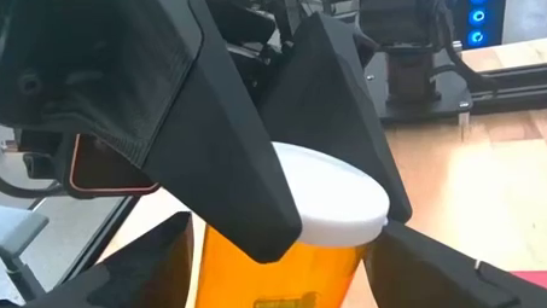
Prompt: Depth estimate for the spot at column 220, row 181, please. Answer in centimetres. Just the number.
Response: 8.1

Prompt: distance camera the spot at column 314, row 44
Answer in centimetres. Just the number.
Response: 13.9

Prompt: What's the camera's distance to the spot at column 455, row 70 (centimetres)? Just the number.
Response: 49.1

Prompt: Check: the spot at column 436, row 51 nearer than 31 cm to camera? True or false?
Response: False.

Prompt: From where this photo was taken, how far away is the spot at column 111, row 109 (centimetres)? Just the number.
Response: 9.5

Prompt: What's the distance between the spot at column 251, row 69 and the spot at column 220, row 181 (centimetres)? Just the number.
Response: 8.0

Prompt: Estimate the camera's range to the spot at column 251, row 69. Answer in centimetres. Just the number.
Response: 15.1

